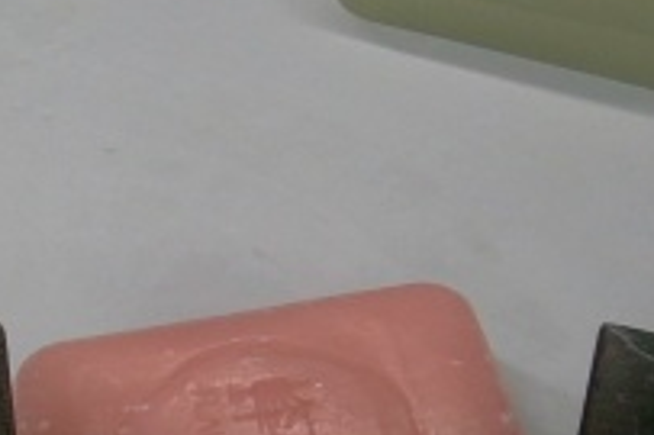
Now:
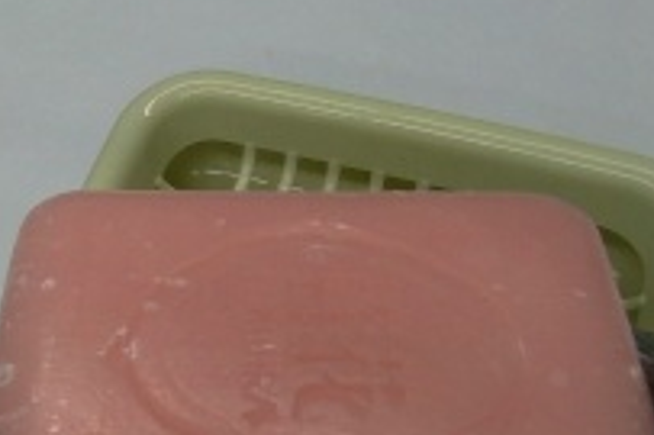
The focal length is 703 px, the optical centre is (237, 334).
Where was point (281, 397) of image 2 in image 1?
moved
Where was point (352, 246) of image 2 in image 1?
moved
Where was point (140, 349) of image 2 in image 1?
moved
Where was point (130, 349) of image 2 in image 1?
moved
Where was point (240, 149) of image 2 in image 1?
out of view
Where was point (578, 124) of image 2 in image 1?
out of view
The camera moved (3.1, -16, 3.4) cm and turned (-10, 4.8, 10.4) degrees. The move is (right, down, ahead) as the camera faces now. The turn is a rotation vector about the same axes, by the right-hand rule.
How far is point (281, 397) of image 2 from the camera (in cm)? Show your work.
Same point in image 1: it moved, so can't triangulate
Estimated depth ≈ 7.3 cm
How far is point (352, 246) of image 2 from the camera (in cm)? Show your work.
Same point in image 1: it moved, so can't triangulate
Estimated depth ≈ 8.3 cm
